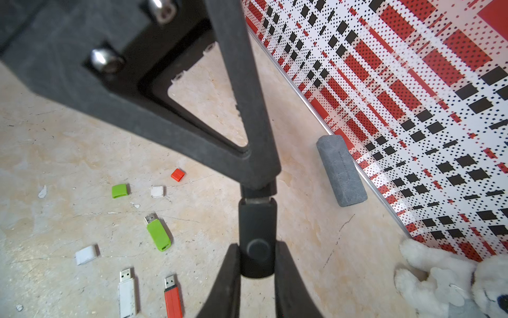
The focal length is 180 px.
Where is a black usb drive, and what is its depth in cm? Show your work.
Pixel: (257, 225)
Edge pixels: (257, 197), (257, 278)
Apparent span = 278 - 197 = 81 px
True span ~ 4.0 cm
Depth = focal length * true span / apparent span = 180 * 4.0 / 81 = 8.9 cm
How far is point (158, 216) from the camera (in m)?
0.284
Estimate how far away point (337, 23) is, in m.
0.424
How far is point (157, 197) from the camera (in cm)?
29.4
